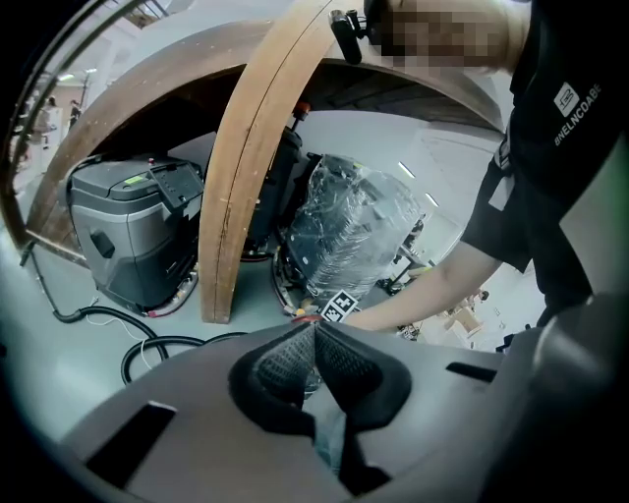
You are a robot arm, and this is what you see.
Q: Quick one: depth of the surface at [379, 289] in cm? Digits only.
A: 201.9
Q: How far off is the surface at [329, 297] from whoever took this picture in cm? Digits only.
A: 104.6
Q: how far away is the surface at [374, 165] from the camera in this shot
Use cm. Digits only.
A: 198.8
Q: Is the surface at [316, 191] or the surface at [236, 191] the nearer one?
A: surface at [236, 191]
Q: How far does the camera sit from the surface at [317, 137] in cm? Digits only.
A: 151.2
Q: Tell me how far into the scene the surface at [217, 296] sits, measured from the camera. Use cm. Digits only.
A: 60.4
